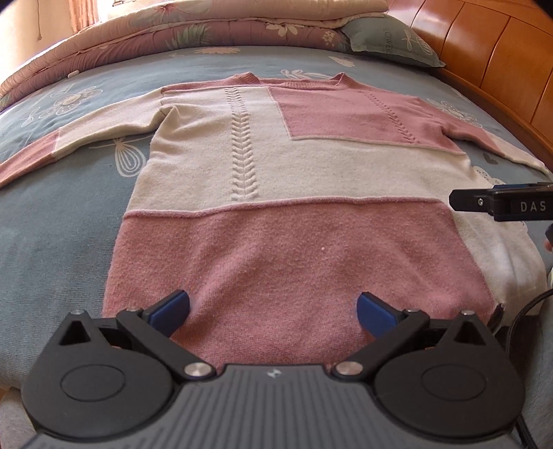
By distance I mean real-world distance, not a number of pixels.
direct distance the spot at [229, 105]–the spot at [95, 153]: 0.190 m
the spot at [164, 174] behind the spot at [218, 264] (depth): 0.046 m
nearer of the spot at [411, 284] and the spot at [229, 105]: the spot at [411, 284]
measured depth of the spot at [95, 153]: 0.246 m
